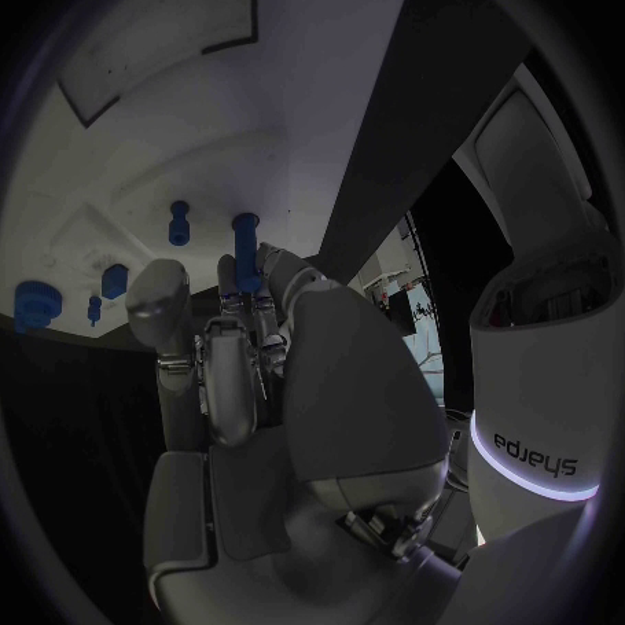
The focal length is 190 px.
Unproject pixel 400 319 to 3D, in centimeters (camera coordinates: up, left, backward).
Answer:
(-5.3, -87.6, -172.7)

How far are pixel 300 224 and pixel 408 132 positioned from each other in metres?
0.119

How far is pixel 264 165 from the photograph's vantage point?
95mm

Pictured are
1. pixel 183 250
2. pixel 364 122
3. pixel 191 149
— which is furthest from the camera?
pixel 183 250

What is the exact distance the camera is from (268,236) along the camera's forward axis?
0.166 meters

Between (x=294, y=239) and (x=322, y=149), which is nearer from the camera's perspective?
(x=322, y=149)

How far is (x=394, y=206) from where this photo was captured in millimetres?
200

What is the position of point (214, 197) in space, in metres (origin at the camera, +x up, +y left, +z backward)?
(0.060, 0.062, -0.100)

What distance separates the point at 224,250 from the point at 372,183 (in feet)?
0.489

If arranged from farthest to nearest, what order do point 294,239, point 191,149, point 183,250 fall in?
1. point 294,239
2. point 183,250
3. point 191,149

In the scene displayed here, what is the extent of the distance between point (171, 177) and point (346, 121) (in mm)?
106

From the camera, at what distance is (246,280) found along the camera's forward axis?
0.123m

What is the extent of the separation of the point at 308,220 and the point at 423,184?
0.458 ft

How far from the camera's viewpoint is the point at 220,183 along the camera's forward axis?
0.304ft

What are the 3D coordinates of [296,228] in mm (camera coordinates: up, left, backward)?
(69, 16, -181)

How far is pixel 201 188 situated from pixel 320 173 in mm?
85

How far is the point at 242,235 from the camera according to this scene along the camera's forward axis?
125 mm

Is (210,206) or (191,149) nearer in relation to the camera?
(191,149)

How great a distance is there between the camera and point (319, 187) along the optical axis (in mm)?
138

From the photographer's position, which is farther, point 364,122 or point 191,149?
point 364,122

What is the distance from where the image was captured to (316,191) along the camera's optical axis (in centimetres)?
14.1

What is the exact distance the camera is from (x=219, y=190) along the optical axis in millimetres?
97

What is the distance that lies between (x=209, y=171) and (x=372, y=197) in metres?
0.153
